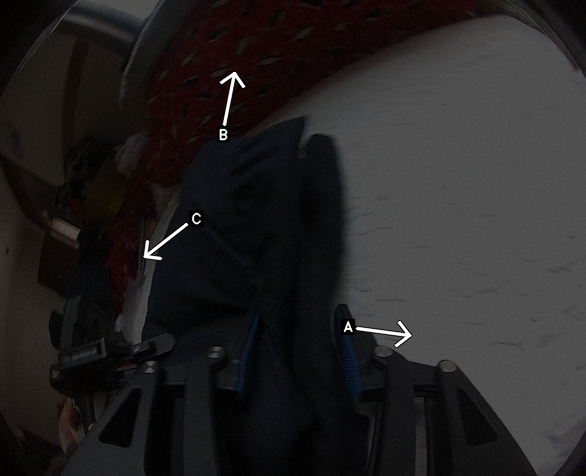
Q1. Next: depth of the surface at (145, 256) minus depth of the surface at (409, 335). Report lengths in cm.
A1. ~59.3 cm.

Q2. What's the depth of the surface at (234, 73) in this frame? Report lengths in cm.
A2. ~31.0 cm.

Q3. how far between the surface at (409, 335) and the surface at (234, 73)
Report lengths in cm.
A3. ~45.7 cm.

